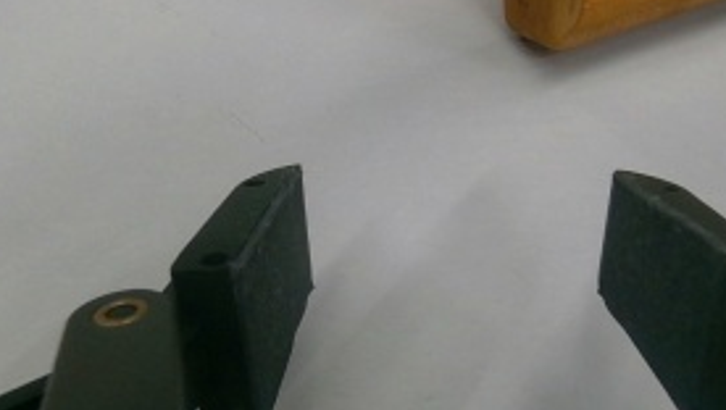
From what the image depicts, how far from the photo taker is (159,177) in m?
0.137

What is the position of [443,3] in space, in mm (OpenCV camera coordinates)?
(24, -60, 172)

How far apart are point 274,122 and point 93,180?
0.043 m

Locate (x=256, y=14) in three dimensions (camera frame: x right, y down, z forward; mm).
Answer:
(-29, -53, 165)

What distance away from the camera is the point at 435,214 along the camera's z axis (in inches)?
5.35

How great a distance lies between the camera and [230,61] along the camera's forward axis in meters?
0.156

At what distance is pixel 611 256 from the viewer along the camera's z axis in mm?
95

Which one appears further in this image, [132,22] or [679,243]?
[132,22]

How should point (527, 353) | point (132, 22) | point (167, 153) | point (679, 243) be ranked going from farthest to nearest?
point (132, 22), point (167, 153), point (527, 353), point (679, 243)

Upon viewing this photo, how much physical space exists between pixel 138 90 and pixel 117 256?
4.6 centimetres

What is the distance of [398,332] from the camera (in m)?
0.121

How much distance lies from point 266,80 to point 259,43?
0.013 m

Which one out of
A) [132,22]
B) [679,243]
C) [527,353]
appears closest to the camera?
[679,243]

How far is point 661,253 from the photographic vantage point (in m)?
0.080

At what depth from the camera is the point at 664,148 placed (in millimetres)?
150

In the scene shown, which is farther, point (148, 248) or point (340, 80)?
point (340, 80)

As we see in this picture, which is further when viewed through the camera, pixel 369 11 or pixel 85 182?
pixel 369 11

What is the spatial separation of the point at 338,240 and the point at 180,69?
6.3 centimetres

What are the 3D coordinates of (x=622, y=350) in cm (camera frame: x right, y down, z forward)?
(5.7, 3.2, 12.0)

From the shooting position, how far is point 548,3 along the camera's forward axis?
14.7cm

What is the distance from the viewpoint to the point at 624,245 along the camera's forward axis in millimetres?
90

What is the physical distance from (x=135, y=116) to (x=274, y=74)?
36 mm
